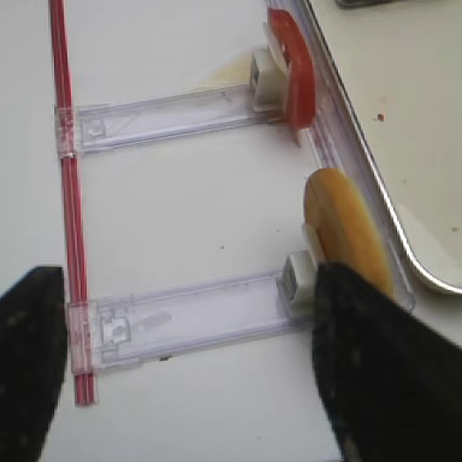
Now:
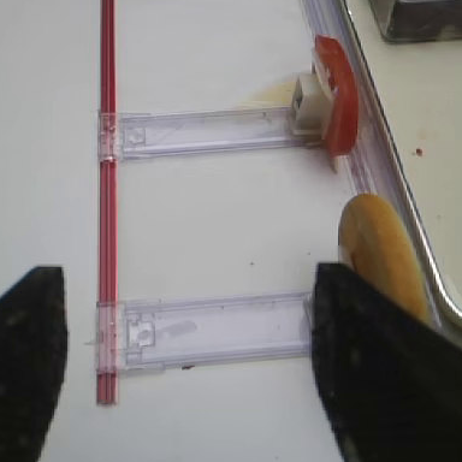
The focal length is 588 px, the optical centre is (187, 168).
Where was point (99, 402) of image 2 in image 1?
[78, 403]
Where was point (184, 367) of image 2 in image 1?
[162, 359]
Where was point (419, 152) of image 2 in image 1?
[380, 117]
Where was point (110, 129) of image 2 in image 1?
[67, 124]
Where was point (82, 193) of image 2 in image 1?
[44, 192]
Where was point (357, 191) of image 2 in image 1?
[321, 164]
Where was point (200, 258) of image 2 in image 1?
[169, 246]
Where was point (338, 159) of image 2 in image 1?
[301, 132]
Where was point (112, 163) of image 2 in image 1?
[73, 158]
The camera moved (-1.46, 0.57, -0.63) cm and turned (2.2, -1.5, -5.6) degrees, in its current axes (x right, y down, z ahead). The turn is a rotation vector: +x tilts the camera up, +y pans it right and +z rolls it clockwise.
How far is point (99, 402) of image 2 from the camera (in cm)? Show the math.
Same point in image 1: (78, 403)
Lens distortion: small
Corrected for the turn = (78, 403) rotated by (-2.2, 1.5, 5.6) degrees = (69, 417)
Shift in x = 69 - 99 = -30 px
Pixels from centre = 69 - 187 = -118 px
Depth = (focal length * move right - pixels from centre * move ahead) / shift = (588 * (-1.46) - (-118) * (-0.63)) / (-30) = (-858.48 - 74.34) / (-30) = -932.82 / (-30) = 31.1 cm
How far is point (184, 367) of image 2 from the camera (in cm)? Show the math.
Same point in image 1: (162, 359)
Lens distortion: small
Corrected for the turn = (162, 359) rotated by (-2.2, 1.5, 5.6) degrees = (157, 381)
Shift in x = 157 - 184 = -27 px
Pixels from centre = 157 - 187 = -30 px
Depth = (focal length * move right - pixels from centre * move ahead) / shift = (588 * (-1.46) - (-30) * (-0.63)) / (-27) = (-858.48 - 18.9) / (-27) = -877.38 / (-27) = 32.5 cm
